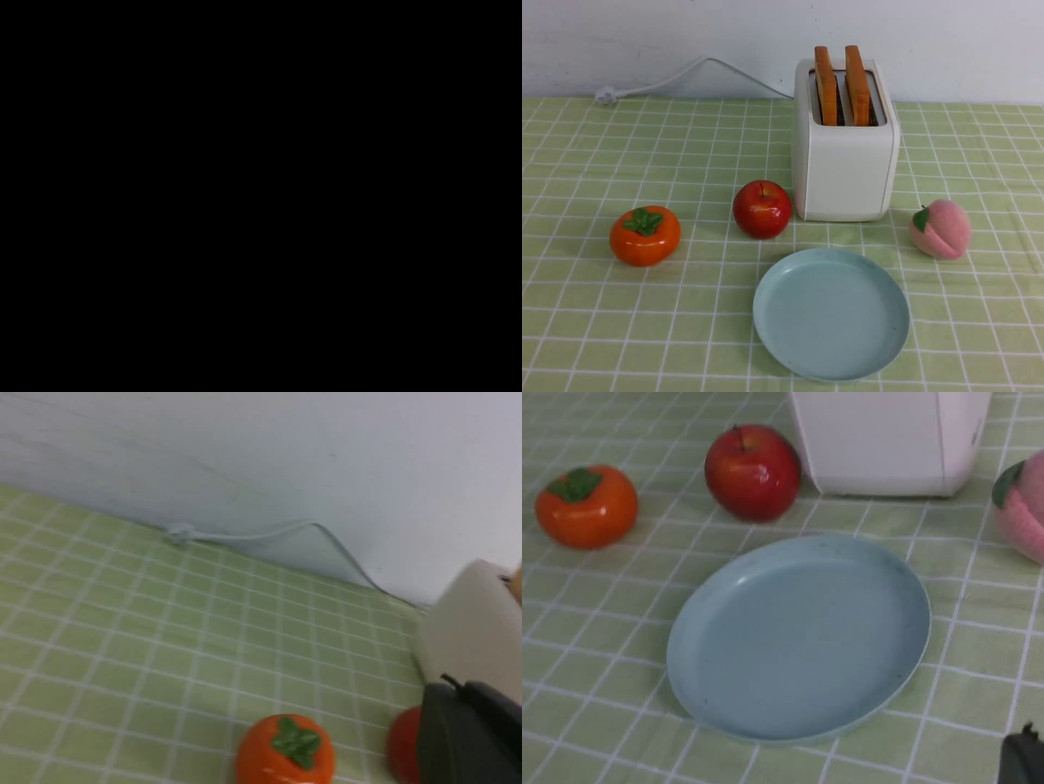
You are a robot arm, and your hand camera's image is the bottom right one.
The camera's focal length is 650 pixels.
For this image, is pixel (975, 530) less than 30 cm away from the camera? no
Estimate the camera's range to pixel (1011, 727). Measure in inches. around 14.8 in
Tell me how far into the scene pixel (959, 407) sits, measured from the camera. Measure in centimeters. around 45.9 cm
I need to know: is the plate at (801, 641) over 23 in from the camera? no
